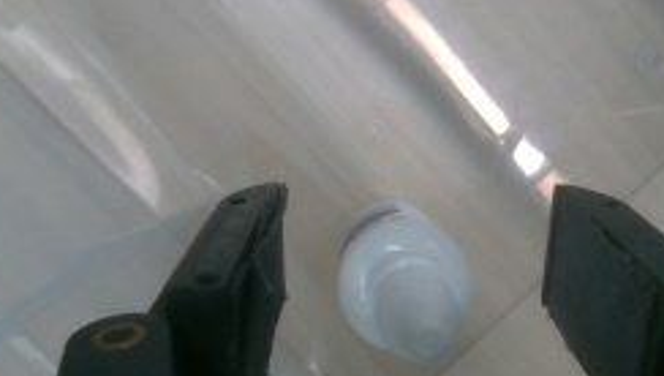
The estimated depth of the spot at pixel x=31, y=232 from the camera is 18.9 centimeters.
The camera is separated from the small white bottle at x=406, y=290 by 13.1 centimeters.
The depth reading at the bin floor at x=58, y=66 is 18.3 centimeters.
